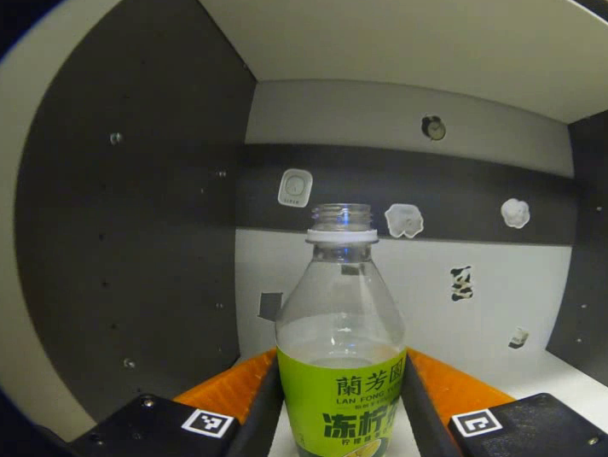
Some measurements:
The picture puts the back wall at (396, 117) at a depth of 11.6 inches.
In camera coordinates, the bottle at (341, 356) has a depth of 4.0 inches.
From where the picture was taken, pixel (373, 203) is about 11.8 inches away.
